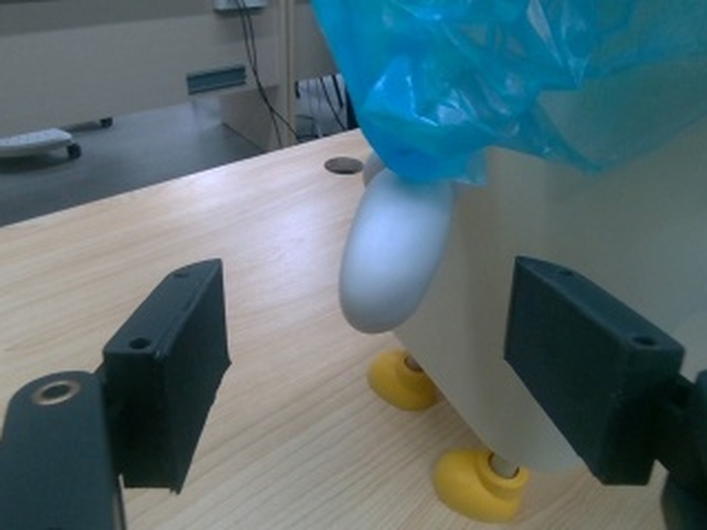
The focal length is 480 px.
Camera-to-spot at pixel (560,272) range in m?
0.097
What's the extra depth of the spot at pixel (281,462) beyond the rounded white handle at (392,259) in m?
0.160
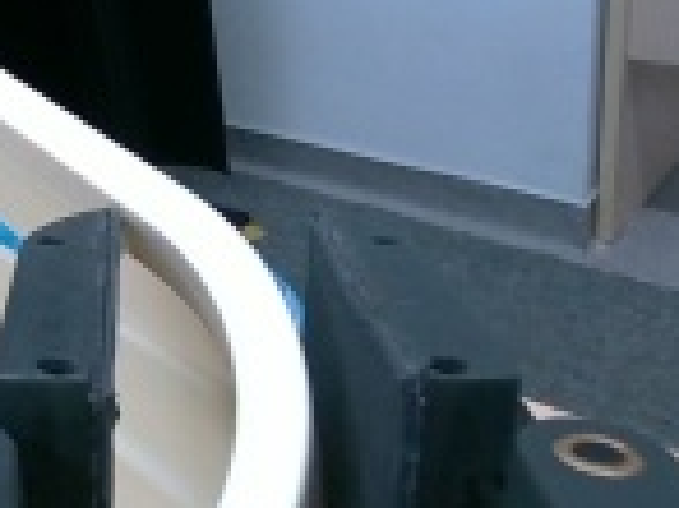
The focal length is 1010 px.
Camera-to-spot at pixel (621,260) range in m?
1.672
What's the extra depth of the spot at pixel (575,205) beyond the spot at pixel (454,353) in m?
1.612
